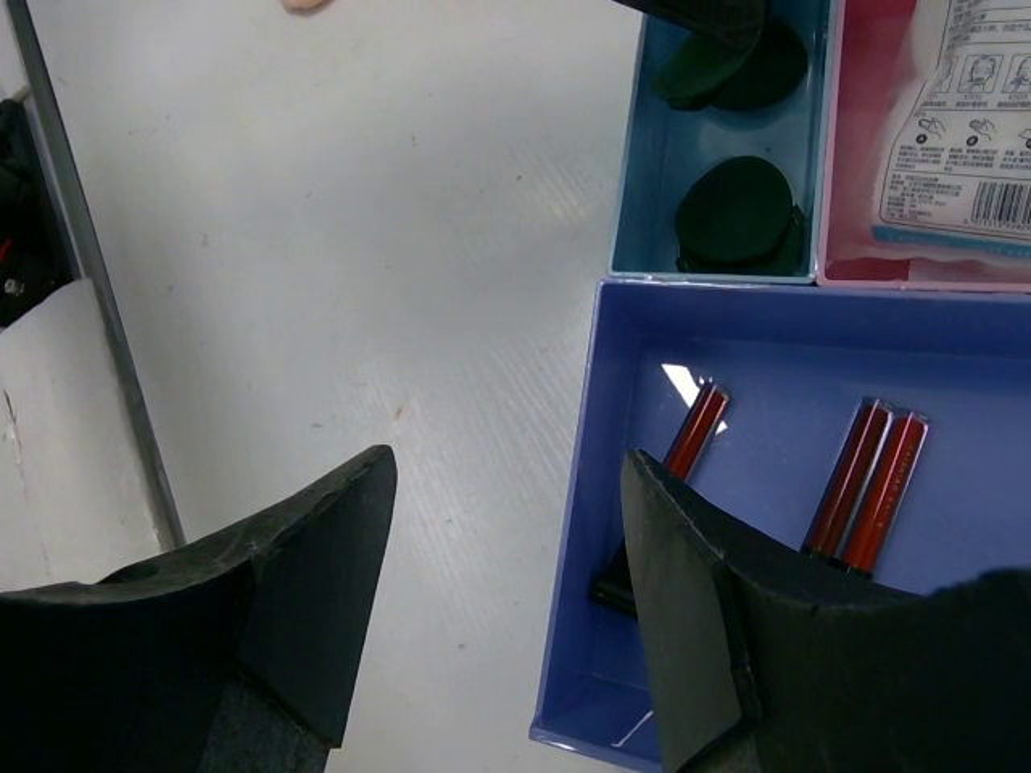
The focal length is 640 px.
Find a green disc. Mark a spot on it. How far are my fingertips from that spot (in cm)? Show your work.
Where the fingertips would meet: at (504, 463), depth ≈ 14.9 cm
Green disc: at (735, 213), depth ≈ 28.2 cm
Forward = object depth − fingertip depth = 28.2 − 14.9 = 13.3 cm
Right of the fingertips ≈ 9.8 cm
Down from the fingertips ≈ -9.5 cm
Straight-line distance = √(forward² + right² + down²) = √(13.3² + 9.8² + (-9.5)²) = 19.1 cm
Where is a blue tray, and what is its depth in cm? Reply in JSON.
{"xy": [796, 355], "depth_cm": 27.5}
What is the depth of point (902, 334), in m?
0.240
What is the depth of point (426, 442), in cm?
33.2
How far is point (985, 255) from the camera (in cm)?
21.0
